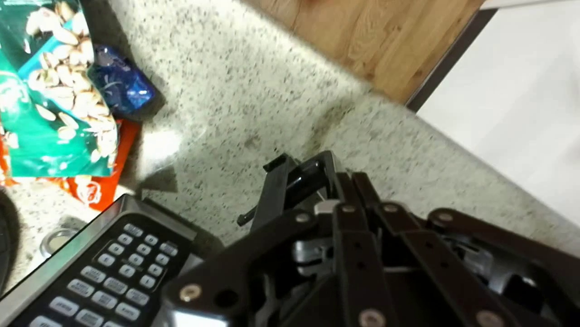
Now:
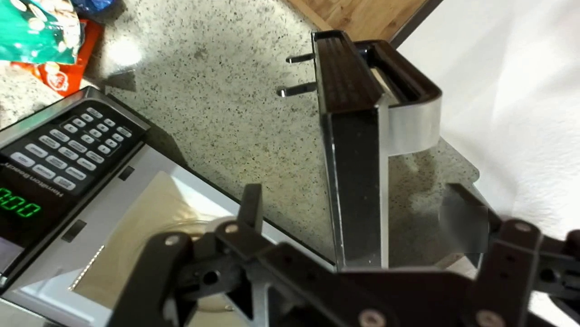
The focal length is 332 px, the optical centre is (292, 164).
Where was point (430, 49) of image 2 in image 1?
[472, 95]
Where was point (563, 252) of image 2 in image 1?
on the gripper
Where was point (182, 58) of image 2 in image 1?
[231, 149]
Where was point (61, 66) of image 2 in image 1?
[94, 177]
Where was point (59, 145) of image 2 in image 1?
[93, 289]
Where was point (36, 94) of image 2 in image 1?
[64, 206]
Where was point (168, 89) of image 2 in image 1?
[214, 185]
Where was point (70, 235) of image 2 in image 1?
out of view
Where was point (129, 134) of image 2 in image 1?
[175, 251]
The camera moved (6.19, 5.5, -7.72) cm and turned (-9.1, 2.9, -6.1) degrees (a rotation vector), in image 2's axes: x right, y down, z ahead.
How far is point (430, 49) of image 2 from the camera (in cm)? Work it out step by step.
Same point in image 1: (472, 95)
Lens distortion: small
Without the rotation = (472, 95) rotated by (9.1, -2.9, 6.1) degrees = (467, 60)
Parallax in x = 467 - 430 = 37 px
Pixels from centre = 467 - 292 = 175 px
Depth = (focal length × move right - pixels from centre × move ahead) / parallax = (332 × 6.19 - 175 × (-7.72)) / 37 = (2055.08 - (-1351)) / 37 = 3406.08 / 37 = 92.1 cm
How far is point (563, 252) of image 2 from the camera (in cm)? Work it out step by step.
Same point in image 1: it moves with the camera, so can't triangulate
Depth ≈ 11.1 cm
